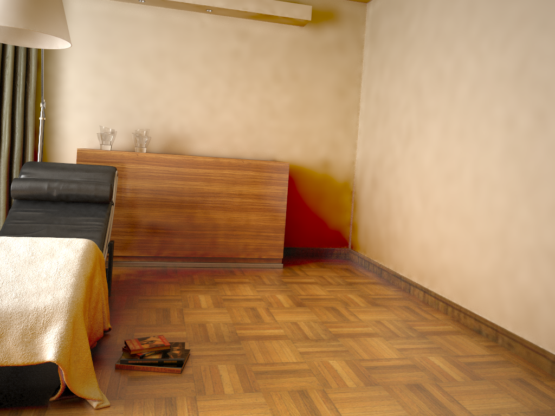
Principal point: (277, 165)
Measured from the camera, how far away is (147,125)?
13.7ft

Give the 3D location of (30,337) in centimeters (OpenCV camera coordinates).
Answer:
(-84, 59, 163)

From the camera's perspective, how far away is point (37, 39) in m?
2.45

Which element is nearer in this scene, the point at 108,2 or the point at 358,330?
the point at 358,330

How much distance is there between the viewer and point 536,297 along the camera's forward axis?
239 cm

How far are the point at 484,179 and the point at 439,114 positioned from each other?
2.17ft

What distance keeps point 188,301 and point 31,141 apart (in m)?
1.87

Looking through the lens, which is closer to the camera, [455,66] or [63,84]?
[455,66]

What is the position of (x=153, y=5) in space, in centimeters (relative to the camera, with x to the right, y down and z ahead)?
(-107, -137, 413)

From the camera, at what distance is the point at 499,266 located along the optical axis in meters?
2.65

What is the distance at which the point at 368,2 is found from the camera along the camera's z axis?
4.58 meters

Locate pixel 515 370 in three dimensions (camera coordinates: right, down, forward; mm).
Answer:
(1132, 981, 2281)

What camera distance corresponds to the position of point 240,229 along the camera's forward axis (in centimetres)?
394

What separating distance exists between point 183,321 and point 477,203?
1.84 metres

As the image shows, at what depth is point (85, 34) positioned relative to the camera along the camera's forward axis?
4.02m

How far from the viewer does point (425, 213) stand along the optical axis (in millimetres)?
3410

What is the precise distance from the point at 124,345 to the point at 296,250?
2.44 metres

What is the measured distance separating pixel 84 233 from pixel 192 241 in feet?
3.88

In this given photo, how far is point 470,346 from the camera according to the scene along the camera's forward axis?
101 inches

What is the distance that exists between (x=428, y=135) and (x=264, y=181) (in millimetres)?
1359

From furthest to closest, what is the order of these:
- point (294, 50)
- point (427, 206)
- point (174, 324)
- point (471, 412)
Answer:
point (294, 50) > point (427, 206) > point (174, 324) > point (471, 412)

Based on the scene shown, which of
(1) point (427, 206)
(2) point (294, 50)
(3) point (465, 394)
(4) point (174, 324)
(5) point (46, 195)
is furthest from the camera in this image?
(2) point (294, 50)

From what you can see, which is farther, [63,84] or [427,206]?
[63,84]
